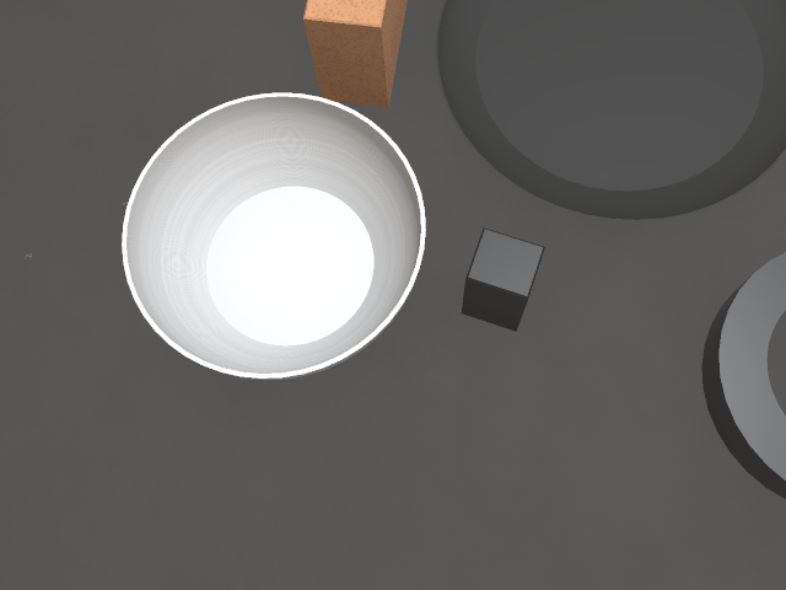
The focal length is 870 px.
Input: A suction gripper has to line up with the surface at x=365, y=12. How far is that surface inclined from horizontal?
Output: 0 deg.
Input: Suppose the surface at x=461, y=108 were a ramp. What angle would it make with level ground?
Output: 31 deg.
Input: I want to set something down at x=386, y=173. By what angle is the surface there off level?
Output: 66 deg.
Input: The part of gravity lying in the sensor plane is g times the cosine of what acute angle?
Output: 73 deg.
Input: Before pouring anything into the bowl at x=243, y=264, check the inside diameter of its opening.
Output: 0.122 m.
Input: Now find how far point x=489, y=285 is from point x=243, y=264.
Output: 0.120 m.
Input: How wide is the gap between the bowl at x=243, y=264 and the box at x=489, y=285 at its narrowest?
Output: 0.019 m.
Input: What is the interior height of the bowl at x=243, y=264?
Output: 0.045 m.
